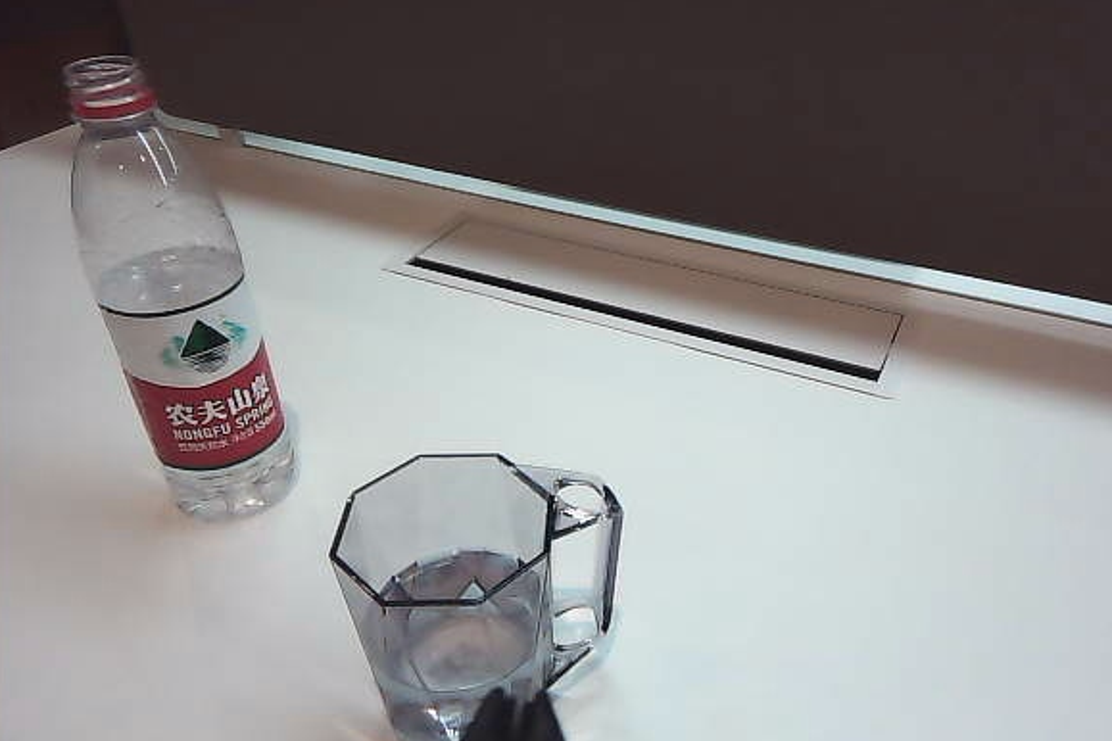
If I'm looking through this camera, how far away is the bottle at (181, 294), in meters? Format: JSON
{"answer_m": 0.390}
